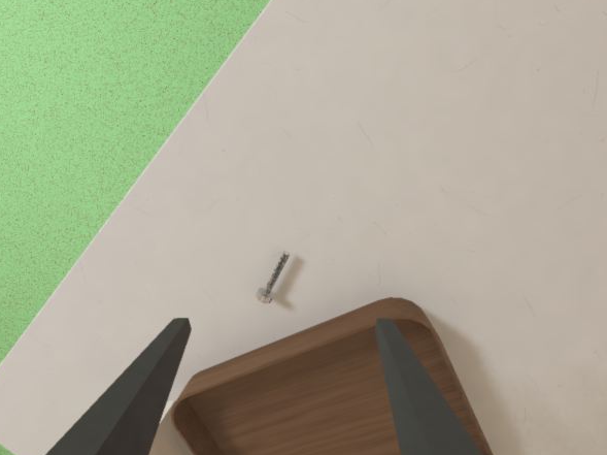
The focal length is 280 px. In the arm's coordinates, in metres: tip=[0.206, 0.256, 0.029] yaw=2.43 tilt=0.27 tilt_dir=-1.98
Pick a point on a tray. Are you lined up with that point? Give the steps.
Tray: at (314, 403)
Where the gripper would land: (306, 241)
Error right in the picture: about 0.008 m
Error up in the picture: about -0.157 m
Picture right, in the arm's axes = (cos(yaw), sin(yaw)) = (cos(2.43), sin(2.43)) = (-0.757, 0.653)
Picture up, in the arm's axes = (-sin(yaw), cos(yaw)) = (-0.653, -0.757)
Move = error right * picture right + error up * picture up = 0.008 * (-0.757, 0.653) + (-0.157) * (-0.653, -0.757) = (0.096, 0.124) m
Goal = tip + move = (0.206, 0.256) + (0.096, 0.124) = (0.302, 0.380) m
Length of the move = sqrt(0.096^2 + 0.124^2) = 0.157 m
Lined up (within 0.02 m)? 0.157 >= 0.02, so no
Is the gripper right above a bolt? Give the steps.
Bolt: at (267, 291)
Where the gripper would land: (306, 241)
Error right in the picture: about -0.031 m
Error up in the picture: about -0.040 m
Picture right, in the arm's axes = (cos(yaw), sin(yaw)) = (cos(2.43), sin(2.43)) = (-0.757, 0.653)
Picture up, in the arm's axes = (-sin(yaw), cos(yaw)) = (-0.653, -0.757)
Move = error right * picture right + error up * picture up = -0.031 * (-0.757, 0.653) + (-0.040) * (-0.653, -0.757) = (0.050, 0.010) m
Goal = tip + move = (0.206, 0.256) + (0.050, 0.010) = (0.256, 0.266) m
Length of the move = sqrt(0.050^2 + 0.010^2) = 0.051 m
Lined up (within 0.02 m)? 0.051 >= 0.02, so no
